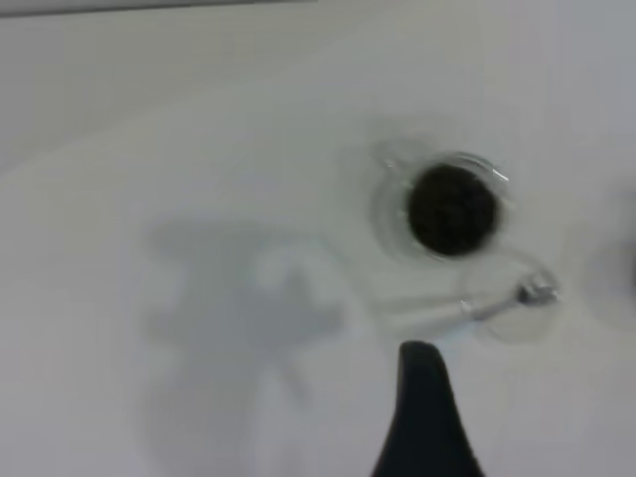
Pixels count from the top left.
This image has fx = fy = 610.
camera to the surface at <598, 188> distance pls
A: 2514mm B: 1200mm C: 273mm D: 573mm
D
camera to the surface at <538, 162> distance pls
A: 208mm B: 344mm C: 570mm
C
camera to the surface at <592, 426> distance pls
A: 557mm B: 354mm
A
